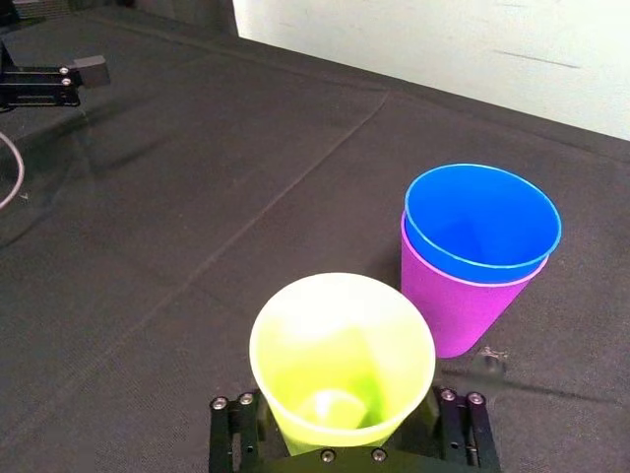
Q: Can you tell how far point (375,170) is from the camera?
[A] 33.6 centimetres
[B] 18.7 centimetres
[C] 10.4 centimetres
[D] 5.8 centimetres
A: A
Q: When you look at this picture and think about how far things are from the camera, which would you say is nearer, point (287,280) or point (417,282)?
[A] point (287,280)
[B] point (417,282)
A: B
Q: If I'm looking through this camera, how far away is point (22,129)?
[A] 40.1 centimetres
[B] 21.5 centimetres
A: A
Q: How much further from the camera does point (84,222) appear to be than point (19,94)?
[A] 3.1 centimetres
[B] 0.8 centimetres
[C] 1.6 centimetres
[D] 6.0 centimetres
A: D
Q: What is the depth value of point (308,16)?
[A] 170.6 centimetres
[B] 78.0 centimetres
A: B
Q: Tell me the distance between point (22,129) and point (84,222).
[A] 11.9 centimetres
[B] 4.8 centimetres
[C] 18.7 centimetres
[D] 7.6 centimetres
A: C
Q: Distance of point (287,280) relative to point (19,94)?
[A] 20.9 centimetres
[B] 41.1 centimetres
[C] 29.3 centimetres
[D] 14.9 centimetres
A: A
